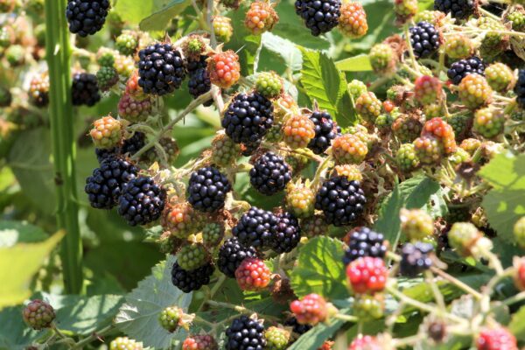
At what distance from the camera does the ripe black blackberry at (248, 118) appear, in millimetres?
approximately 469 mm
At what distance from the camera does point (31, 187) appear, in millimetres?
approximately 710 mm
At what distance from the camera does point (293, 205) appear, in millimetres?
approximately 471 mm
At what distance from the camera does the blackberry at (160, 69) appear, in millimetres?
approximately 494 mm
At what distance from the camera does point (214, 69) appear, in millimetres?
approximately 485 mm
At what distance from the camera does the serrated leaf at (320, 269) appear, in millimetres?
approximately 443 mm
